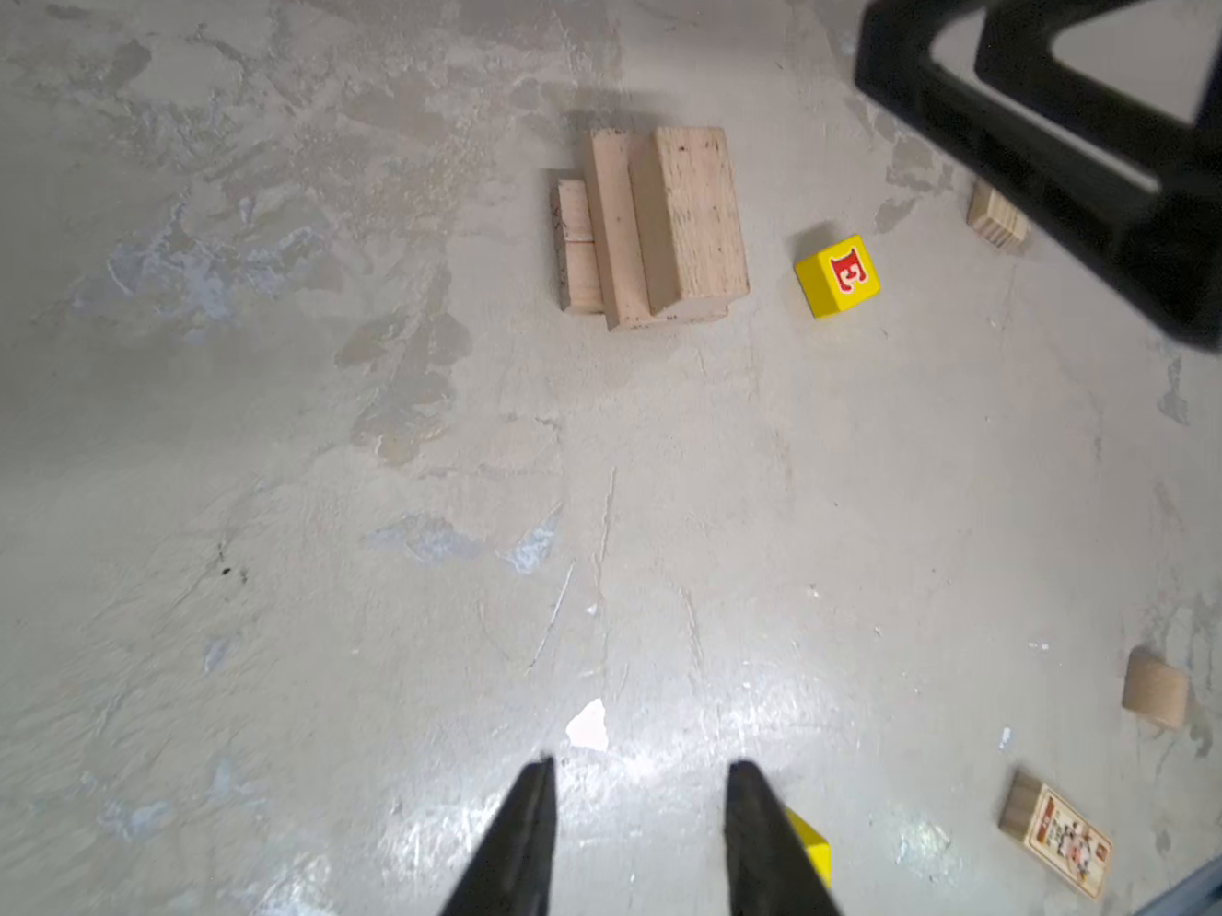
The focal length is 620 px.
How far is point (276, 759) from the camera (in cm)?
20.8
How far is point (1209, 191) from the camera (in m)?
0.073
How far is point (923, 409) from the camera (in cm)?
32.9
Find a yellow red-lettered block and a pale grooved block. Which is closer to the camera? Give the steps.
Yellow red-lettered block: at (840, 281), depth ≈ 29.4 cm
Pale grooved block: at (680, 169), depth ≈ 22.5 cm
Depths: 22.5 < 29.4
Answer: pale grooved block
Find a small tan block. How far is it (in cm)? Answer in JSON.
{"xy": [1159, 684], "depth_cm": 35.0}
